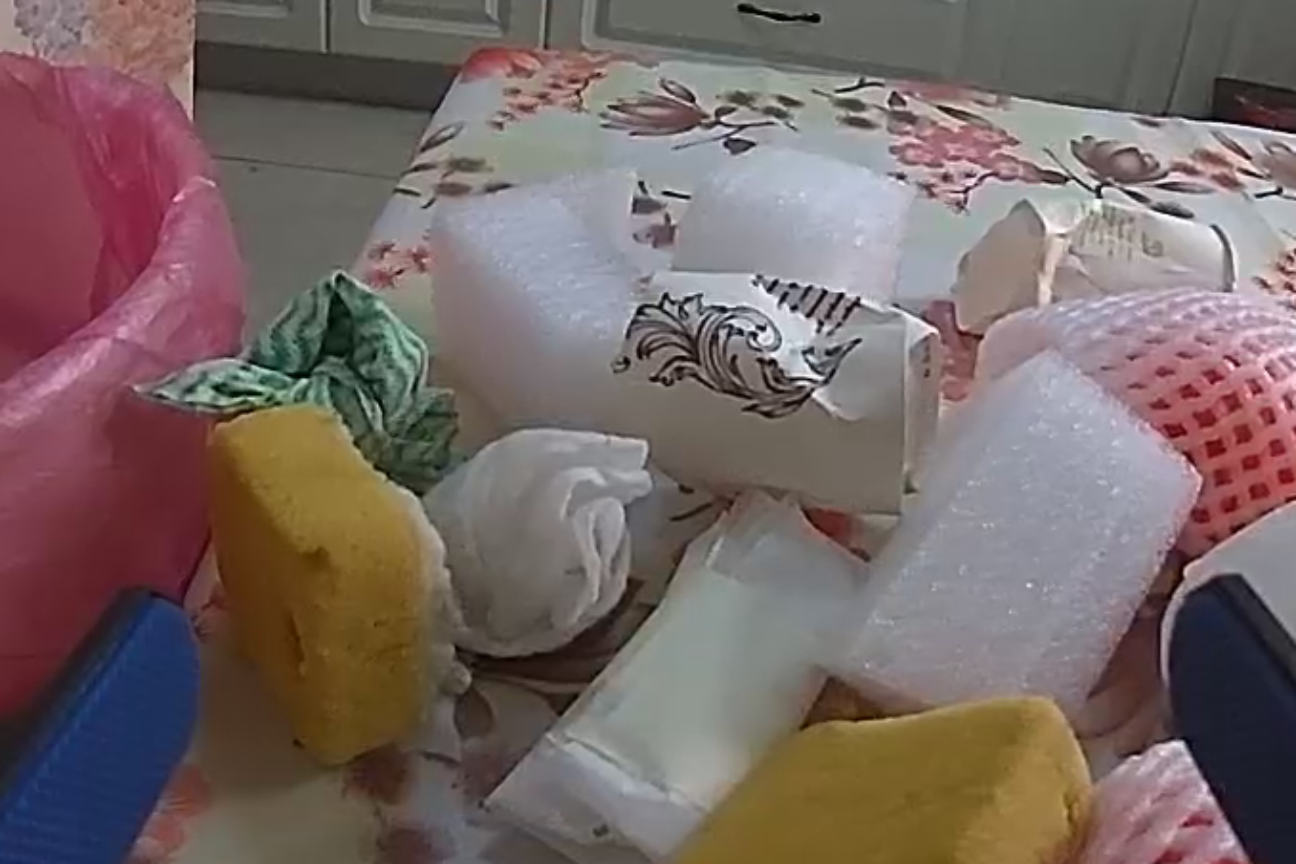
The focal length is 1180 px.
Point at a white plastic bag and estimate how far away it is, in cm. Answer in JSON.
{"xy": [536, 513], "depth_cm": 23.4}
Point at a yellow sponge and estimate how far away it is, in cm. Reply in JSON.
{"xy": [885, 849], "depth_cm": 16.5}
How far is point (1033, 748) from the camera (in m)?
0.173
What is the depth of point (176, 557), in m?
0.255
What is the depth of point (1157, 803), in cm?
16.5
